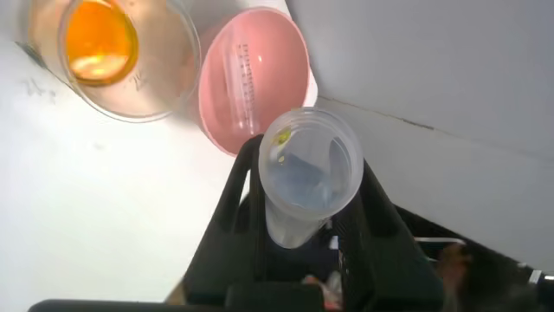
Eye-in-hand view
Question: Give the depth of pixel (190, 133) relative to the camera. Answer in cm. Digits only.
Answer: 32.7

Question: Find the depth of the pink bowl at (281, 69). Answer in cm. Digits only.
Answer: 33.7

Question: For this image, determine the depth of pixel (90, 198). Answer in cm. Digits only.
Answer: 27.1

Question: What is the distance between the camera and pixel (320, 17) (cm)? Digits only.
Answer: 35.2

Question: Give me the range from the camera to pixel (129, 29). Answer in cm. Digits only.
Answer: 24.1

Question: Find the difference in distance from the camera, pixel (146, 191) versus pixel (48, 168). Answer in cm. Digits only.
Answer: 7.4

